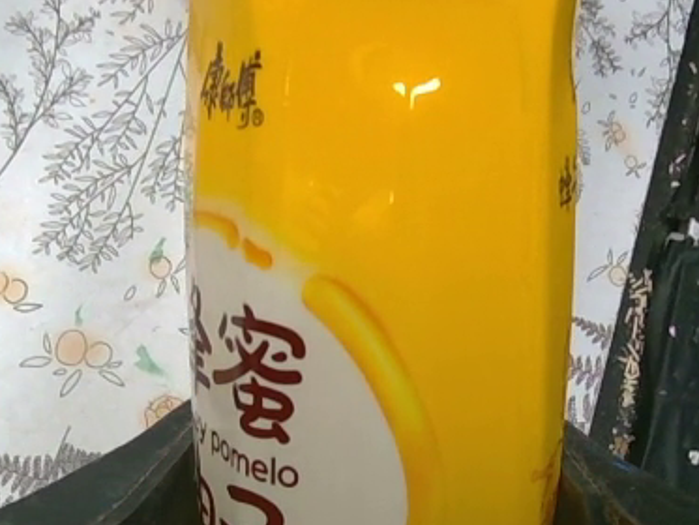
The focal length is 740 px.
From the viewpoint, the spot at pixel [169, 377] is farther than the spot at pixel [542, 21] by approximately 19 centimetres.
From the viewpoint, the spot at pixel [666, 122] is farther than the spot at pixel [283, 334] by approximately 25 centimetres.
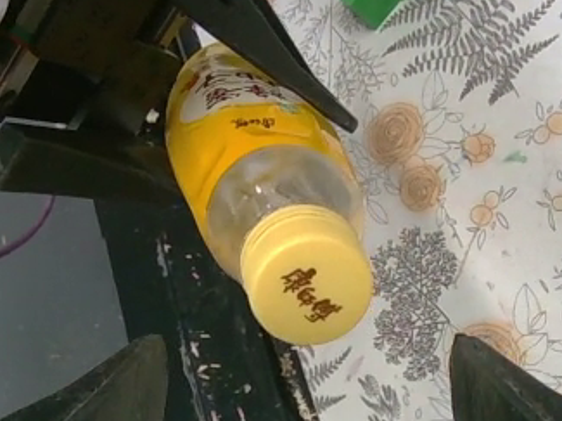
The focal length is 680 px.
From the viewpoint, the spot at pixel [244, 385] is farther than the spot at pixel [495, 418] by approximately 33 centimetres.
